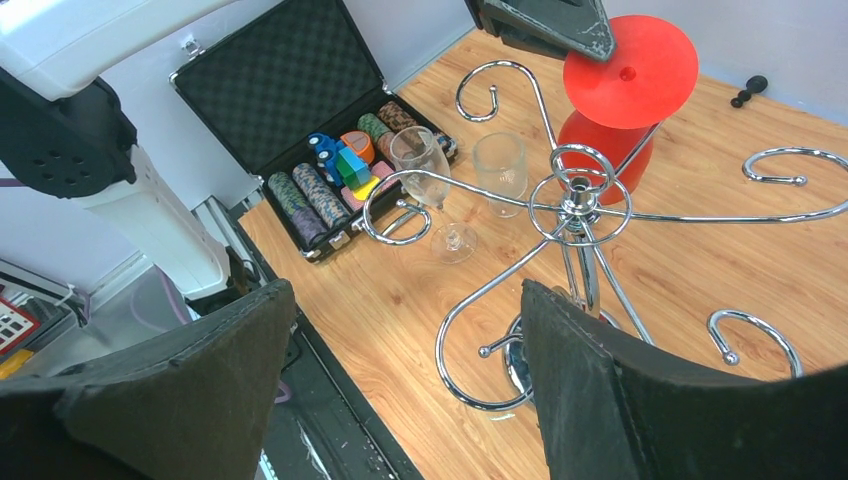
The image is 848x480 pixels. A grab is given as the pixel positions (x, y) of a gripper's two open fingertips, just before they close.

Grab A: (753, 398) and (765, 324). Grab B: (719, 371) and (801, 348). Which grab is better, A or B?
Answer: B

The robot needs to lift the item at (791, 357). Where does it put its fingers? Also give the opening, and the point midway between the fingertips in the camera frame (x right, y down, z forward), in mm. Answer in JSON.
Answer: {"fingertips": [[697, 333], [790, 333]], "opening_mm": 89, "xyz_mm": [357, 106, 470]}

